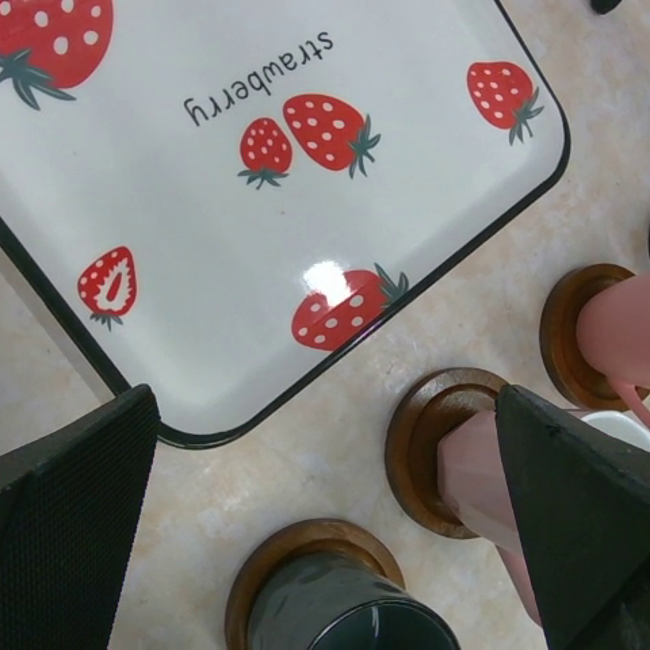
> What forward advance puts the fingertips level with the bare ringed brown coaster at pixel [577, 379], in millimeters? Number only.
155
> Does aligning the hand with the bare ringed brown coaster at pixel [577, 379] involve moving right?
yes
